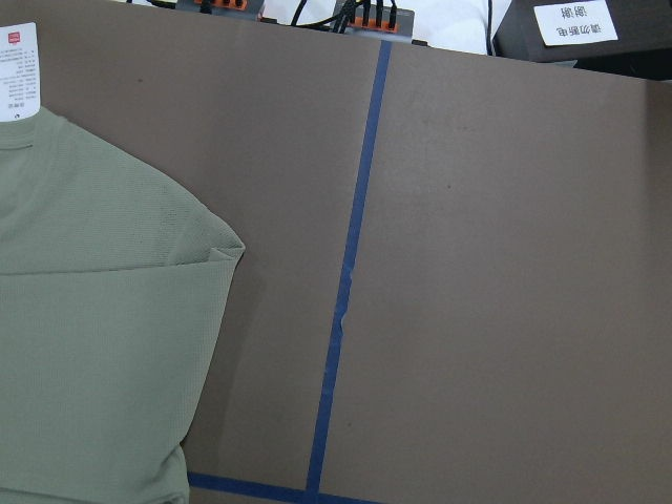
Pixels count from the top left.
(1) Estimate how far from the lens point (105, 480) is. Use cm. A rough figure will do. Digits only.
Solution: 35
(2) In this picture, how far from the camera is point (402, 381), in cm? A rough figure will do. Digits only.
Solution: 38
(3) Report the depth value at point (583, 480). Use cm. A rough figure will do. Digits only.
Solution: 37
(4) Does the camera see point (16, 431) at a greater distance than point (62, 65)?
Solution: No.
